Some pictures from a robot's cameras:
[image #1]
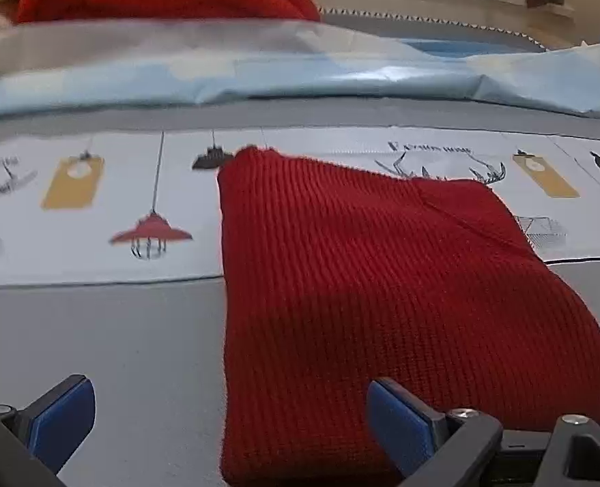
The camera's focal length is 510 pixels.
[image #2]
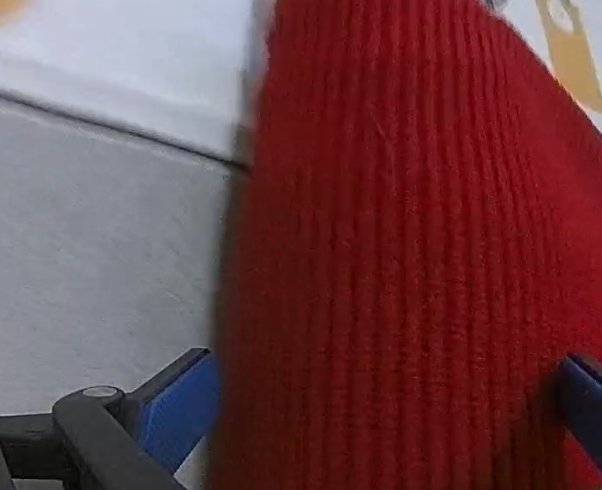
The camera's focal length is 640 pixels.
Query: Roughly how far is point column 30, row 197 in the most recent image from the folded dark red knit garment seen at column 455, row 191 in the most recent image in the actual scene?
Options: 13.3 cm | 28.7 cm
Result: 13.3 cm
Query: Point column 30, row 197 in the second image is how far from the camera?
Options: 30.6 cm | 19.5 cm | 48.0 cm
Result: 19.5 cm
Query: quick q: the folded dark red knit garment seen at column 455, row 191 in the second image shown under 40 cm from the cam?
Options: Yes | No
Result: Yes
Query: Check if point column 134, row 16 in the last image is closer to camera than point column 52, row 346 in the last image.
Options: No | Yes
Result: No
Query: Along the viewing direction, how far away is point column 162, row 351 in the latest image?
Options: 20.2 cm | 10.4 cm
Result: 20.2 cm
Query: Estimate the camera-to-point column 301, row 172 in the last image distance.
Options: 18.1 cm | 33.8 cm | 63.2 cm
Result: 18.1 cm
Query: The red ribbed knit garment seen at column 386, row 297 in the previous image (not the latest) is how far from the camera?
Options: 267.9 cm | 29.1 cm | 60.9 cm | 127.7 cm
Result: 29.1 cm
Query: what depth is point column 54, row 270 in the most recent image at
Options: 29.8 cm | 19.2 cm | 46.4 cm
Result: 19.2 cm
